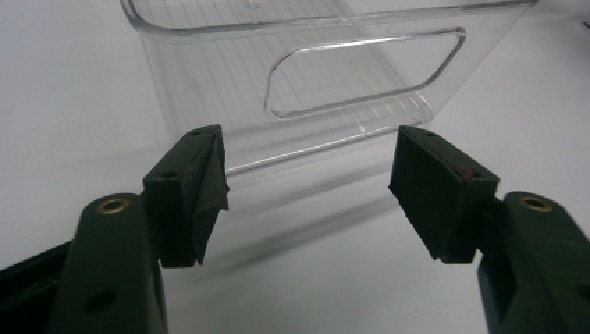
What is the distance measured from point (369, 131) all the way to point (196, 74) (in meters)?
0.11

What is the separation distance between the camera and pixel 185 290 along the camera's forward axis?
120mm

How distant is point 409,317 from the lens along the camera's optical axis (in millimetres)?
130

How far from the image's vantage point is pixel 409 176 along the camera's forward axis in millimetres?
100

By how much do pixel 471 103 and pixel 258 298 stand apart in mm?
188

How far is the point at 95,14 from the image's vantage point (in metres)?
0.19

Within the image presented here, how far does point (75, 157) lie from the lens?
5.41 inches

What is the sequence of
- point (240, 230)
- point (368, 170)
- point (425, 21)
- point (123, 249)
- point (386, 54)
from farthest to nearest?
1. point (386, 54)
2. point (368, 170)
3. point (240, 230)
4. point (425, 21)
5. point (123, 249)

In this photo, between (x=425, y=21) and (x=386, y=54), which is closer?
(x=425, y=21)

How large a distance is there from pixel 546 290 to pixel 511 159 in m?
0.17

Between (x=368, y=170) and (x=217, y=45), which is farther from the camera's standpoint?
(x=368, y=170)

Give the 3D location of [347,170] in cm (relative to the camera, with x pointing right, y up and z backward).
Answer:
(2.8, -0.2, -16.2)

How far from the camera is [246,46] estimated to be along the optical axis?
0.303 ft

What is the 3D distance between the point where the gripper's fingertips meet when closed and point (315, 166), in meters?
0.05

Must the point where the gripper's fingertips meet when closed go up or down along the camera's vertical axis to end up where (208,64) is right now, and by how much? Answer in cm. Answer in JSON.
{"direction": "up", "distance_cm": 2.7}

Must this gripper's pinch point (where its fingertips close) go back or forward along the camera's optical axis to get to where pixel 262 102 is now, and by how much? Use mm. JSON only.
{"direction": "forward", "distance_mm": 24}

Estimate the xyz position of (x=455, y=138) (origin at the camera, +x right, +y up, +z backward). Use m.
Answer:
(0.100, 0.018, -0.188)

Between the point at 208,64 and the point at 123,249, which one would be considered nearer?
the point at 123,249

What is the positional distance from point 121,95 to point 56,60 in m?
0.04

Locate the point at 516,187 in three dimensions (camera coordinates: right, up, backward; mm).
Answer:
(131, -12, -178)

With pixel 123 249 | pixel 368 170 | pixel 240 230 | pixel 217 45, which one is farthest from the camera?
pixel 368 170

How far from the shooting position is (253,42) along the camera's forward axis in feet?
0.30

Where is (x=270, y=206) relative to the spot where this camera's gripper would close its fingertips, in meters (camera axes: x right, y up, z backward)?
(-0.016, -0.023, -0.037)

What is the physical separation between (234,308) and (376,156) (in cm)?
10.7

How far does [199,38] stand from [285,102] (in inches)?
4.04

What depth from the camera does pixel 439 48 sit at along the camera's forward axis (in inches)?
9.31

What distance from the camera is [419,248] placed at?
147 millimetres
